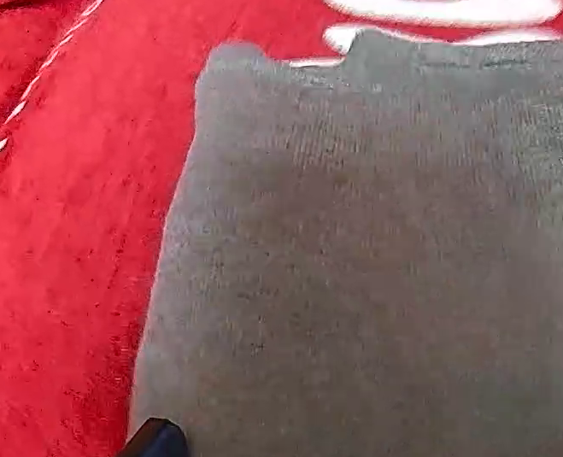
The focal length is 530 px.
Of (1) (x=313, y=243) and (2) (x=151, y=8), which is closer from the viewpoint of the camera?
(1) (x=313, y=243)

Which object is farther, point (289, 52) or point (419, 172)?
point (289, 52)

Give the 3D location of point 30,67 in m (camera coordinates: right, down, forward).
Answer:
(-0.192, -0.120, 0.350)

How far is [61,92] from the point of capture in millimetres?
288

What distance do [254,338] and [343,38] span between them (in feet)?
0.607

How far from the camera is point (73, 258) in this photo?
0.213 m

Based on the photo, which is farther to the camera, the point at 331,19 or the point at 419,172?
the point at 331,19

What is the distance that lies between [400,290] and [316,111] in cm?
6.7

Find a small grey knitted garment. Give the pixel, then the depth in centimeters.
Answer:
(445, 303), 12.8 centimeters

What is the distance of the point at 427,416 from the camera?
11.3cm

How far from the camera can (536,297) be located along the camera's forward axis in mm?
124

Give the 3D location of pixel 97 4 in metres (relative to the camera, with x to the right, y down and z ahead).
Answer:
(-0.146, -0.167, 0.358)

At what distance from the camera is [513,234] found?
13.5cm

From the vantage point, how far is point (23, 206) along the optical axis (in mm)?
241

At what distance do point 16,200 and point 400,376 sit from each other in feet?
0.699

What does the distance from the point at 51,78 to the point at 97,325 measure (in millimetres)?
185

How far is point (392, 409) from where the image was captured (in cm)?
11.5

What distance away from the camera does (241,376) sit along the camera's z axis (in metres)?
0.123
